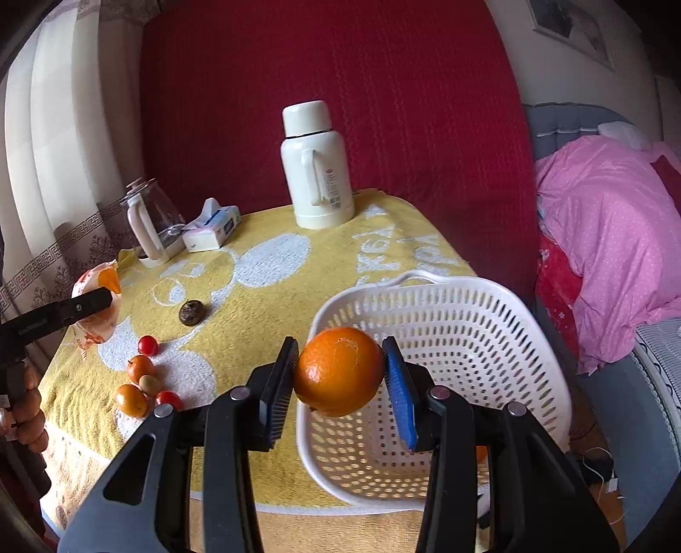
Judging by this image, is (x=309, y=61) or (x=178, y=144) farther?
(x=178, y=144)

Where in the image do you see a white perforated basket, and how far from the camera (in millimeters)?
(460, 323), 217 millimeters

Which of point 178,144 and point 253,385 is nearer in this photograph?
point 253,385

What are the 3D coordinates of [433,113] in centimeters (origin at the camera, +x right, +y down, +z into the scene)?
(37.3, -64.4, 82.2)

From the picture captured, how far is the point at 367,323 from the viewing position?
223mm

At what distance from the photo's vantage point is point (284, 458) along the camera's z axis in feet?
0.56

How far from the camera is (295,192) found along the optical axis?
48.4cm

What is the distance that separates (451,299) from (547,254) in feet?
3.70

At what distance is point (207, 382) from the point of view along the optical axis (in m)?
0.24

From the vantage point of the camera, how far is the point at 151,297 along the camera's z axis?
40.5 cm

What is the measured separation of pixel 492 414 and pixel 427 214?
0.98m

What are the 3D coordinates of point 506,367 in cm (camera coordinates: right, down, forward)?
(13.7, 7.2, 17.1)

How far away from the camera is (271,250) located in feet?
1.49

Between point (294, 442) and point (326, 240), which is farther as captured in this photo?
point (326, 240)

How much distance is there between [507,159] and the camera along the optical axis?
0.84m

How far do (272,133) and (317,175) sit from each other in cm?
63.2

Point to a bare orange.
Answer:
[339, 371]

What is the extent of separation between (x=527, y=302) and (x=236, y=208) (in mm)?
1299

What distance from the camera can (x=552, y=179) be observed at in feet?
2.91
